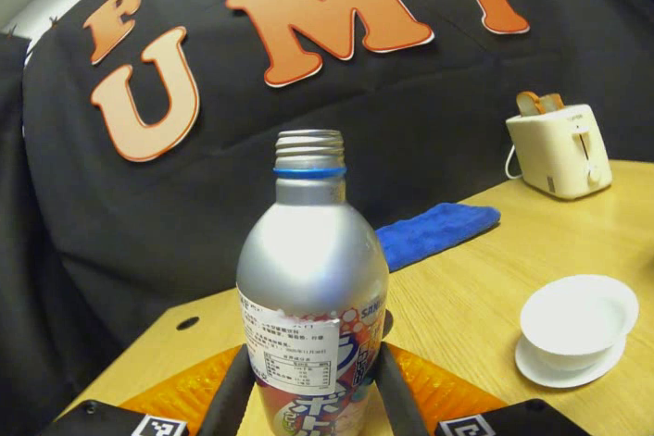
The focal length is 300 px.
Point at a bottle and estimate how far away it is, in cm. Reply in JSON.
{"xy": [314, 276], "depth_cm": 9.4}
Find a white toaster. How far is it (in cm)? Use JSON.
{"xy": [557, 179], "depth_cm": 35.8}
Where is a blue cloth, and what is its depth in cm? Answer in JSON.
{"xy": [450, 223], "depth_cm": 45.3}
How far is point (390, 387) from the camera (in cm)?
10.5
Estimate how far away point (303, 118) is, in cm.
52.6
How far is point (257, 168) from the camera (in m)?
0.567
